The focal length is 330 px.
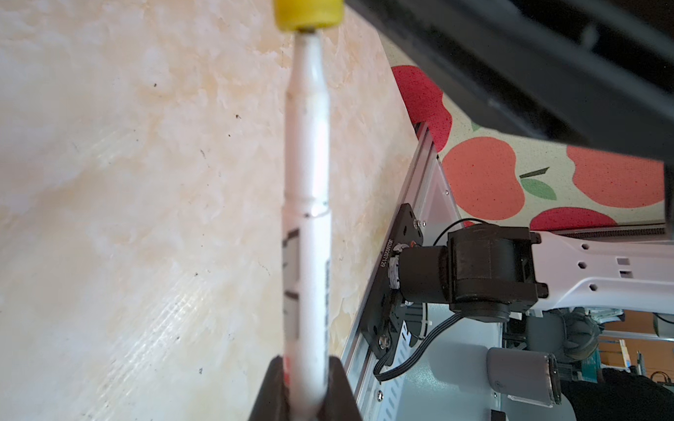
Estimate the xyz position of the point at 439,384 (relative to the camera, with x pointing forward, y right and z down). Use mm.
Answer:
(524, 146, 237)

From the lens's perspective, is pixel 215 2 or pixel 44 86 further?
pixel 215 2

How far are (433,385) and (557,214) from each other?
1.286 ft

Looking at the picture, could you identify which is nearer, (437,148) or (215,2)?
(215,2)

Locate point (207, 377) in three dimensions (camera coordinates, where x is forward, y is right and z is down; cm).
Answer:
(20.6, -8.2, 9.6)

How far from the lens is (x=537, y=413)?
1374mm

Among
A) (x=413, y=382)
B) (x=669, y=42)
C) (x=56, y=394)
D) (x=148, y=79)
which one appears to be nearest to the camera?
(x=669, y=42)

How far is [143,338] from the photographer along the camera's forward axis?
17.6 cm

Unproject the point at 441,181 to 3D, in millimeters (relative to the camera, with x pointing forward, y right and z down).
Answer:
(658, 197, -55)

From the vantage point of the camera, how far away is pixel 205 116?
0.724 feet

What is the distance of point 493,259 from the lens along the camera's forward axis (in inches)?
13.52

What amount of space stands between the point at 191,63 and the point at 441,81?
199 mm

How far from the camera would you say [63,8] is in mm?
152

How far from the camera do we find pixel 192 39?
217 mm

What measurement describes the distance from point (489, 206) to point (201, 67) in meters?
0.633

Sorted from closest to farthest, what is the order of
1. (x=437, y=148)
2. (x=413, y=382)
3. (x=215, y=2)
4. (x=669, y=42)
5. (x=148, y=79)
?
(x=669, y=42) < (x=148, y=79) < (x=215, y=2) < (x=413, y=382) < (x=437, y=148)

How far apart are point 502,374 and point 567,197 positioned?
13.66 inches

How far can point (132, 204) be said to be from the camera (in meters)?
0.175

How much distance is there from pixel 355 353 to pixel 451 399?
294 mm

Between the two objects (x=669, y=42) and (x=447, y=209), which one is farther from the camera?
(x=447, y=209)

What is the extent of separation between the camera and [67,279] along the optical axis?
0.485 feet

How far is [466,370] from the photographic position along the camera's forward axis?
25.07 inches

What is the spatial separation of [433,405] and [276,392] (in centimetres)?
48.5
